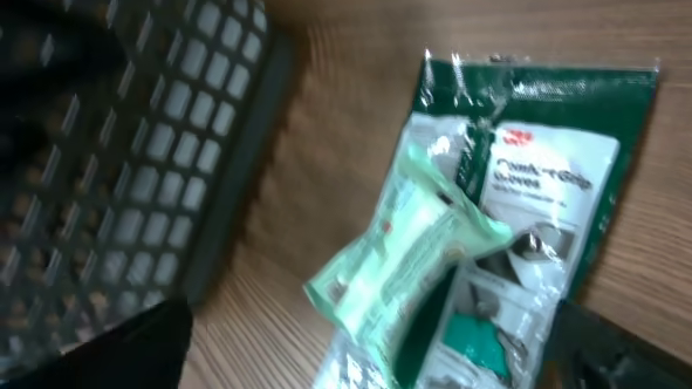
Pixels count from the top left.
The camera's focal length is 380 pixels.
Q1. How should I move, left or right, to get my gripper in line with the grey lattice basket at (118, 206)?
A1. Left.

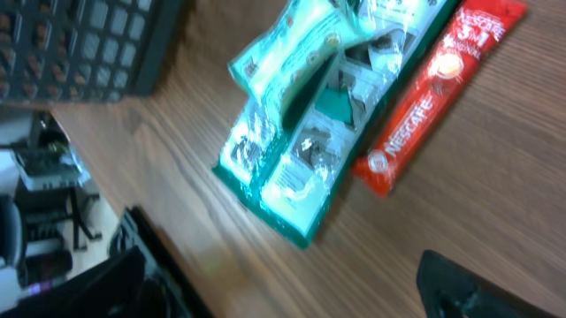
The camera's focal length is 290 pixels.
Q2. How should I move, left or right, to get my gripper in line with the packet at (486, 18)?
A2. Right.

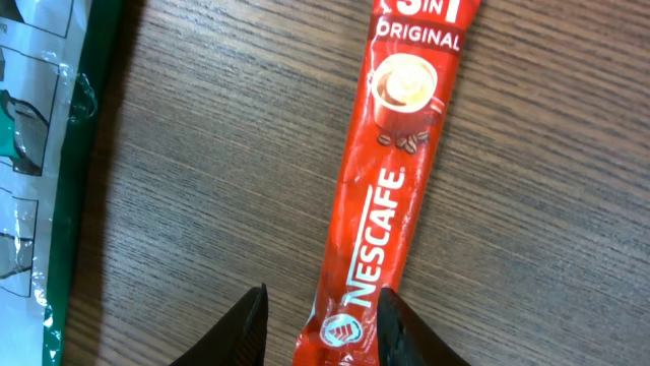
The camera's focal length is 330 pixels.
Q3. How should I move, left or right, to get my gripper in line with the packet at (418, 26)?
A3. Right.

